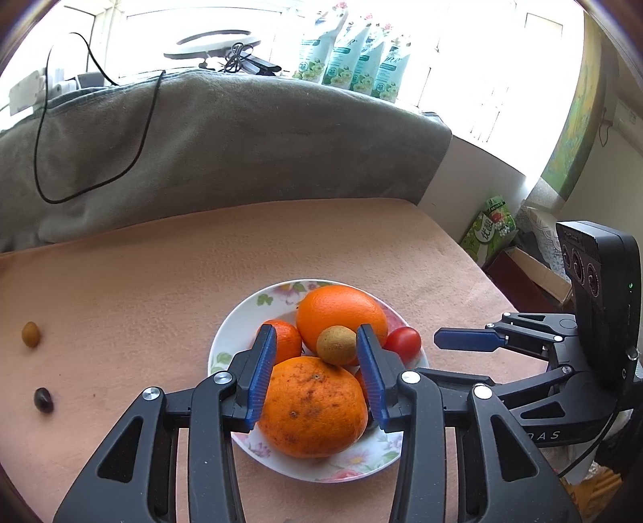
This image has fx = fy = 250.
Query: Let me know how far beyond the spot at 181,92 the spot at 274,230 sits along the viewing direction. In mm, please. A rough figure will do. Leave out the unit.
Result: 136
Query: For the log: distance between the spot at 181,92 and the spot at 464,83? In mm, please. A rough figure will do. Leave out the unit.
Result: 1779
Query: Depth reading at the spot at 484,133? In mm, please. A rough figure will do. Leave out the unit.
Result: 1401
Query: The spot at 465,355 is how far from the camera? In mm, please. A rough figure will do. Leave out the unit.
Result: 239
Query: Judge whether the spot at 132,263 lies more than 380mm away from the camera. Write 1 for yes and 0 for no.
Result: 0
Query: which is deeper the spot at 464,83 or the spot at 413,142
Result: spot at 464,83
